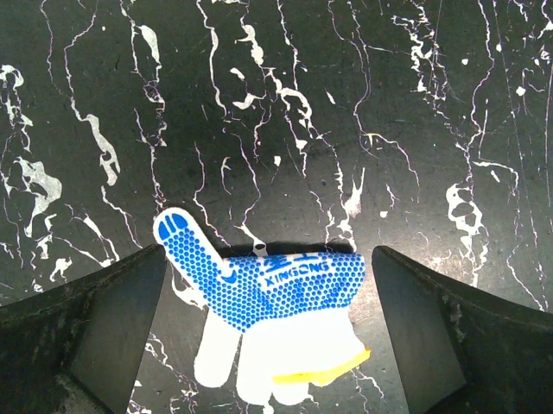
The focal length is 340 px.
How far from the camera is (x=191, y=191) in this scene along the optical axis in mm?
251

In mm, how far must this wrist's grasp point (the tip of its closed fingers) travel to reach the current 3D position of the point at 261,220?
107

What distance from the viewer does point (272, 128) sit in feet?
0.811

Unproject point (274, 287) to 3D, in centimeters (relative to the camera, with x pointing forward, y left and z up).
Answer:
(23.9, -0.3, -5.5)

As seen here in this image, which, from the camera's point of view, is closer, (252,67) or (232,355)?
(252,67)

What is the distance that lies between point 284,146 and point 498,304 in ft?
0.612

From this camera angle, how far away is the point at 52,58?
23.5cm

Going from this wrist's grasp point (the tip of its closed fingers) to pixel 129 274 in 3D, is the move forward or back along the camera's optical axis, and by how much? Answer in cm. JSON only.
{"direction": "back", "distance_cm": 3.7}

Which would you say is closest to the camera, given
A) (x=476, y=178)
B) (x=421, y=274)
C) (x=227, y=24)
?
(x=421, y=274)

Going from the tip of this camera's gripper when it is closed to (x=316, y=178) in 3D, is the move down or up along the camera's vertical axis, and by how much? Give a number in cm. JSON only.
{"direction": "up", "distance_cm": 4.2}

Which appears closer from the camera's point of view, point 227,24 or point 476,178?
point 227,24

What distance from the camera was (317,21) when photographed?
23.9 cm

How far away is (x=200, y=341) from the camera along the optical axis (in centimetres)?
26.6

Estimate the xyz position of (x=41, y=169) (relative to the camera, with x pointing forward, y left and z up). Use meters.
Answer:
(0.245, 0.167, 0.030)

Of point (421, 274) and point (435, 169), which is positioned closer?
point (421, 274)

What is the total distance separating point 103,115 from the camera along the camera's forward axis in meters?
0.242

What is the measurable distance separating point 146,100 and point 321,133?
0.129m

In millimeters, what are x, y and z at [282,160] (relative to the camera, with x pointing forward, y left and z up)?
(250, -9, 36)

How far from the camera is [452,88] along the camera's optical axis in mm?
248

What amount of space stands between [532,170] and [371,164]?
0.127 m

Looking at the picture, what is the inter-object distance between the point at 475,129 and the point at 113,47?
0.271 meters

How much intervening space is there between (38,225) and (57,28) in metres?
0.141

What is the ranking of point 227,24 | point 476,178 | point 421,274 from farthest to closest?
point 476,178 → point 227,24 → point 421,274

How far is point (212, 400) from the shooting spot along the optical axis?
0.273 m

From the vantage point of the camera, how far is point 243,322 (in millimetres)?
253

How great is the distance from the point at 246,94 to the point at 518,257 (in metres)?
0.248

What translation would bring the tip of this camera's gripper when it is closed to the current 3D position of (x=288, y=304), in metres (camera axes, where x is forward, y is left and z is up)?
(0.092, -0.014, -0.049)
